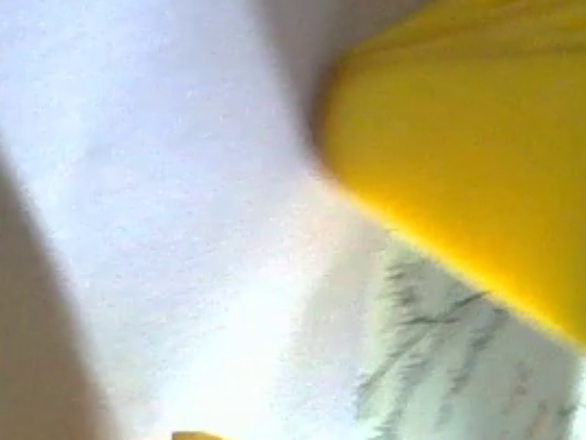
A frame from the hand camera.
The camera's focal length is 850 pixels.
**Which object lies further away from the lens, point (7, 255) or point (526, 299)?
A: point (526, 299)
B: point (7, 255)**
A

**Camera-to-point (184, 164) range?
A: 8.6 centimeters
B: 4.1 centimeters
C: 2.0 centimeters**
A

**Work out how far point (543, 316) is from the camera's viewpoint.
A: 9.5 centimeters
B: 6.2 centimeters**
A

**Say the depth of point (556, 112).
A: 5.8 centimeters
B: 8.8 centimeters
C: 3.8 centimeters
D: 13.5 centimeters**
B

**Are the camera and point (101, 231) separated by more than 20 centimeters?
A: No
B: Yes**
A

